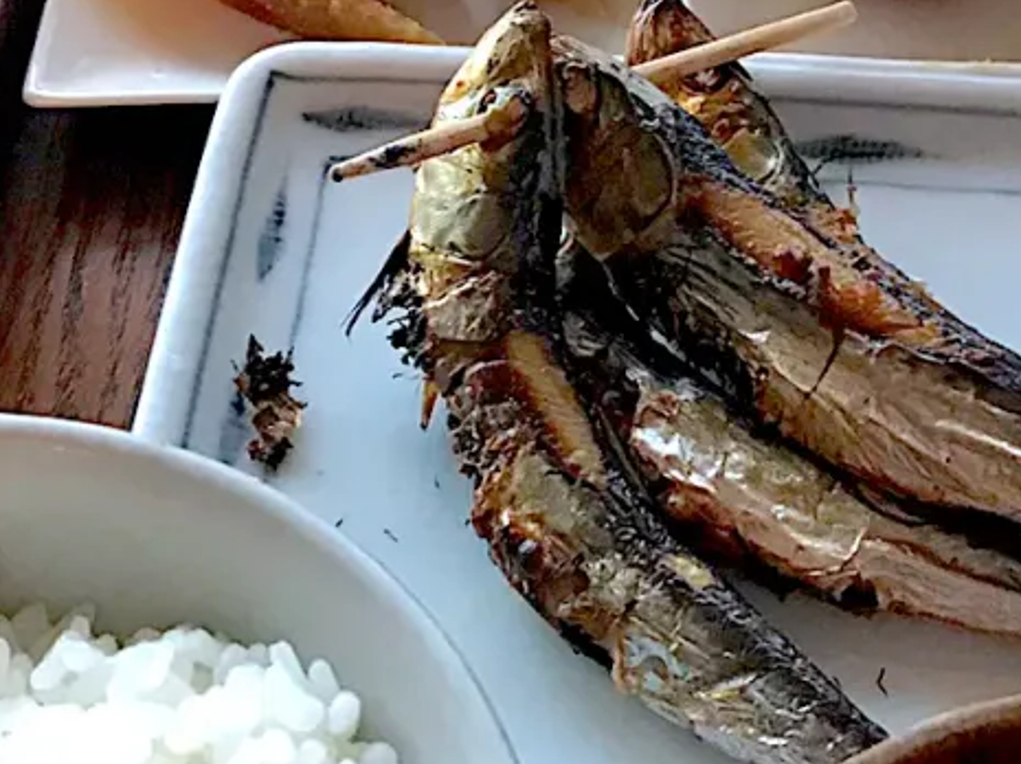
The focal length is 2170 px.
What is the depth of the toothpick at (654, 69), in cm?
33.0
